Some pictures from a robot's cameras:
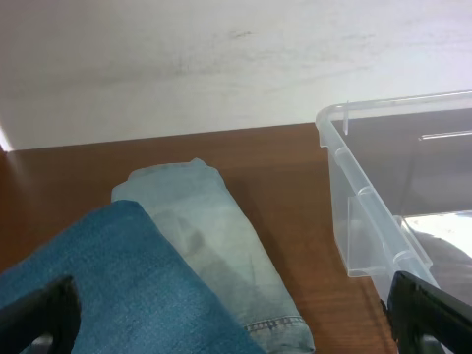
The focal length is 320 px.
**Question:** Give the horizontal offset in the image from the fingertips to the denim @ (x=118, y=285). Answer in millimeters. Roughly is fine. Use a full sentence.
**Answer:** The sideways correction needed to align the end effector with the denim @ (x=118, y=285) is 77 mm left.

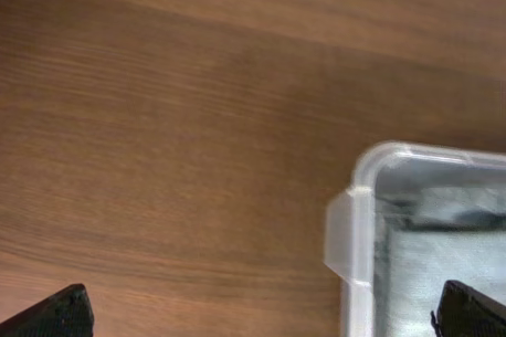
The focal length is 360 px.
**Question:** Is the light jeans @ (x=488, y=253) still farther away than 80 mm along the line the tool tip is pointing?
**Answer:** Yes.

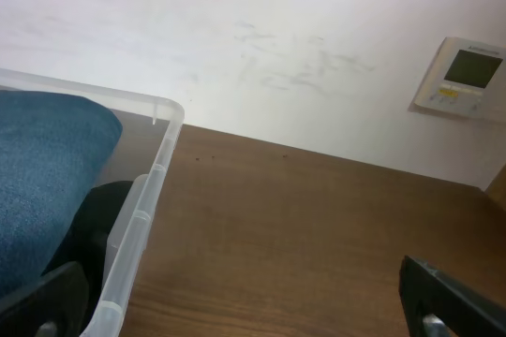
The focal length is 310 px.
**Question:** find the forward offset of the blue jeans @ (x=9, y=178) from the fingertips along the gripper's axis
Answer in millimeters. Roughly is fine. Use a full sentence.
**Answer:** The forward offset of the blue jeans @ (x=9, y=178) from the gripper's fingertips along the gripper's axis is 88 mm.

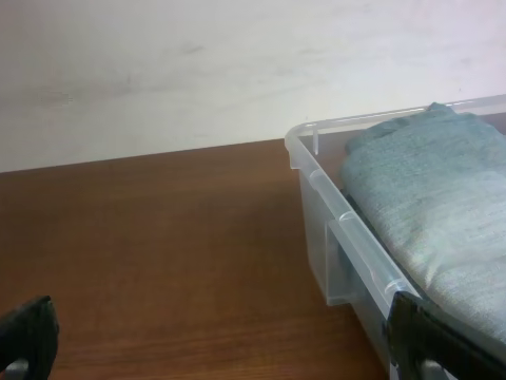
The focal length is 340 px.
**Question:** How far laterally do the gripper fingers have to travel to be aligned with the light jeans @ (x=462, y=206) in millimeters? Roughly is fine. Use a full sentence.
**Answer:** Measured sideways from the fingers, the position of the light jeans @ (x=462, y=206) is 144 mm right.

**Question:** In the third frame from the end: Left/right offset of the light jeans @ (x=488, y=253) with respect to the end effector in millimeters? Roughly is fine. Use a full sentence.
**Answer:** The sideways correction needed to align the end effector with the light jeans @ (x=488, y=253) is 142 mm right.

